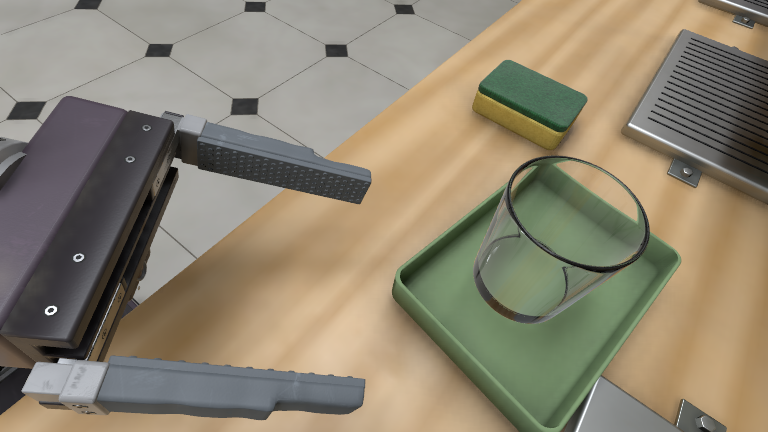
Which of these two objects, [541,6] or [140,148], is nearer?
[140,148]

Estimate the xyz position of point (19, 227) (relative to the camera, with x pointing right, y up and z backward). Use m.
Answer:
(-0.134, -0.004, -0.145)

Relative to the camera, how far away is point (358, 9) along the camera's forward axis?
7.444 feet

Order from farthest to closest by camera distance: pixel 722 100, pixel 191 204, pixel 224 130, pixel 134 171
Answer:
pixel 191 204, pixel 722 100, pixel 224 130, pixel 134 171

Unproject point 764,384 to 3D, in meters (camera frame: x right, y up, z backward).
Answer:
(0.261, -0.116, -0.269)

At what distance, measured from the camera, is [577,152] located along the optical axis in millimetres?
389

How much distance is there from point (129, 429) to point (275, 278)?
0.386 ft

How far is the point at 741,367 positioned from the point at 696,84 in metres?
0.330

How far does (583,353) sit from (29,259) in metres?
0.303

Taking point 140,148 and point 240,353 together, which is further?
point 240,353

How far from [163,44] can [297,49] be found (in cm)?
64.3

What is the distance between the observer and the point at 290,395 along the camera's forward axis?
15.6cm

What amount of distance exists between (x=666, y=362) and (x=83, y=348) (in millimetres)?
338

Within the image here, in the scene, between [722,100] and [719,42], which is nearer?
[722,100]

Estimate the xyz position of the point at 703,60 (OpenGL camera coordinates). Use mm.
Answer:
(393, 191, -483)

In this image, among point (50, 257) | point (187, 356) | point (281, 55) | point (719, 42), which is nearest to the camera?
point (50, 257)

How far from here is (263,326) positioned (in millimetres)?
263

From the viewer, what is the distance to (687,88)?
17.50 inches

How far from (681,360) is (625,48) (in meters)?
0.414

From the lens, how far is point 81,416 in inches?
8.85

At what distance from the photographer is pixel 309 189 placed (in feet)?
0.789

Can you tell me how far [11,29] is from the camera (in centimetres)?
188.7

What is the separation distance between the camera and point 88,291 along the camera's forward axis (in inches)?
5.58
